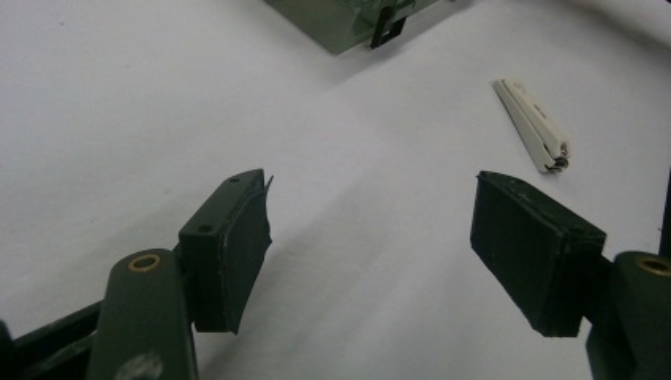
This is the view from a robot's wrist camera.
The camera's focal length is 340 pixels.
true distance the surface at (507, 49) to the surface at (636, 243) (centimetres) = 15.3
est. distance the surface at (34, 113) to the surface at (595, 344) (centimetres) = 18.4
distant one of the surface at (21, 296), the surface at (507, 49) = surface at (507, 49)
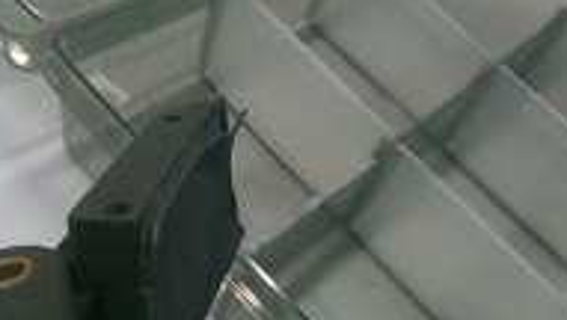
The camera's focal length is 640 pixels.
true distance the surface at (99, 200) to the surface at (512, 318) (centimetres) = 11.0
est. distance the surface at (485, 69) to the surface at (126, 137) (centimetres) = 9.9
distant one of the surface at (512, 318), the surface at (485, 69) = surface at (485, 69)
